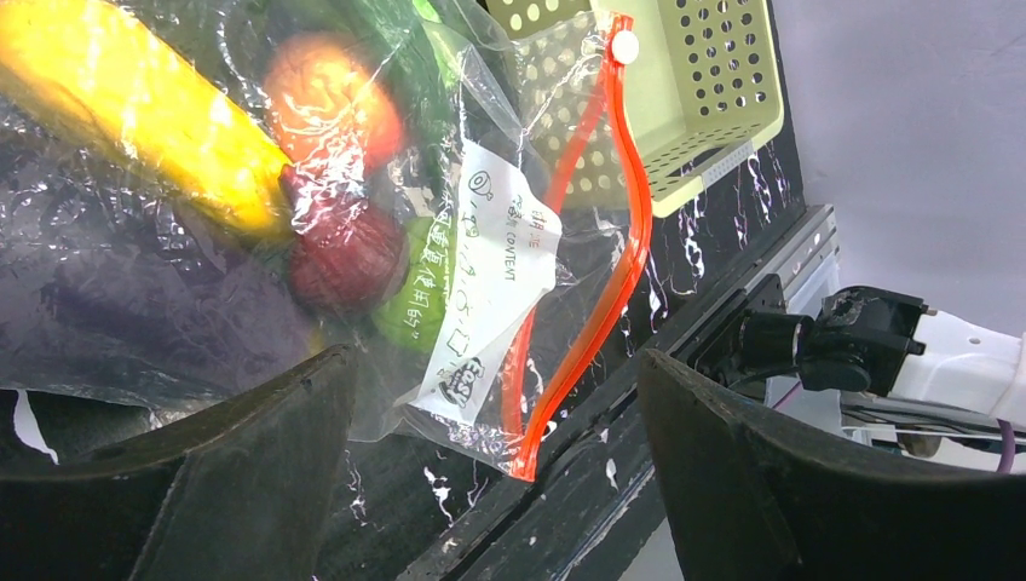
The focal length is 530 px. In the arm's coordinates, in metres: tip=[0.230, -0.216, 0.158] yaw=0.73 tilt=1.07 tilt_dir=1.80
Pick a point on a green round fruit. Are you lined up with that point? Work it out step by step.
Green round fruit: pixel (408, 317)
Where the gripper would land if it went straight down: (372, 340)
Offset right in the picture: about 0.013 m
Offset up in the picture: about 0.009 m
Picture right, in the arm's axes = (cos(yaw), sin(yaw)) = (cos(0.73), sin(0.73)) = (0.745, 0.667)
Picture up, in the arm's axes = (-sin(yaw), cos(yaw)) = (-0.667, 0.745)
Move = offset right * picture right + offset up * picture up = 0.013 * (0.745, 0.667) + 0.009 * (-0.667, 0.745) = (0.004, 0.015) m
Goal = tip + move = (0.230, -0.216) + (0.004, 0.015) = (0.234, -0.201) m
Distance to move = sqrt(0.004^2 + 0.015^2) = 0.016 m
Lined up (within 0.02 m)? 0.016 < 0.02, so yes
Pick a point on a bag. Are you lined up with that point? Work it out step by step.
Bag: pixel (311, 174)
Where the gripper would land if it went straight down: (372, 340)
Offset right in the picture: about -0.021 m
Offset up in the picture: about 0.064 m
Picture right, in the arm's axes = (cos(yaw), sin(yaw)) = (cos(0.73), sin(0.73)) = (0.745, 0.667)
Picture up, in the arm's axes = (-sin(yaw), cos(yaw)) = (-0.667, 0.745)
Move = offset right * picture right + offset up * picture up = -0.021 * (0.745, 0.667) + 0.064 * (-0.667, 0.745) = (-0.058, 0.034) m
Goal = tip + move = (0.230, -0.216) + (-0.058, 0.034) = (0.172, -0.182) m
Distance to move = sqrt((-0.058)^2 + 0.034^2) = 0.067 m
Lined up (within 0.02 m)? 0.067 >= 0.02, so no
